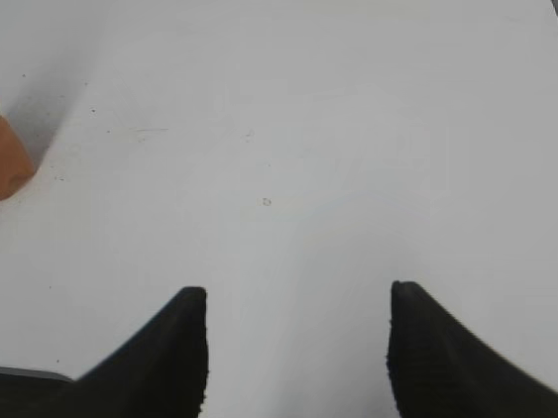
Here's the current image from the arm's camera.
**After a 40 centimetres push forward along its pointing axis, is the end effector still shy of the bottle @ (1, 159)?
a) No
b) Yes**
a

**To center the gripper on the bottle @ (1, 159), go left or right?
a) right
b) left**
b

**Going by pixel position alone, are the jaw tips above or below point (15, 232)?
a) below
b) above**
a

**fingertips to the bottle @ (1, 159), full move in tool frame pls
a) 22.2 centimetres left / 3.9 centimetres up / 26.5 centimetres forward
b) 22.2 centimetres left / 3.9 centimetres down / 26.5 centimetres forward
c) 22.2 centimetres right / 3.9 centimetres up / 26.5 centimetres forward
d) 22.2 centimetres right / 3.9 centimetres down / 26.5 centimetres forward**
b

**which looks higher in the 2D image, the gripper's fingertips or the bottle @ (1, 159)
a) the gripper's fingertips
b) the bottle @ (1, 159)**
b

